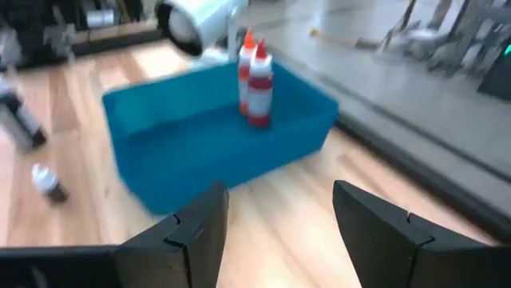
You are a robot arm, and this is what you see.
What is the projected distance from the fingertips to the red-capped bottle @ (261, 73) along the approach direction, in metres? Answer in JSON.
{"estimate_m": 0.250}
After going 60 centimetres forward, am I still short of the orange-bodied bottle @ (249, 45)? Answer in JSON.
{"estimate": false}
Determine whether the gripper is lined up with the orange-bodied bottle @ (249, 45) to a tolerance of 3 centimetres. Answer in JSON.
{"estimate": false}
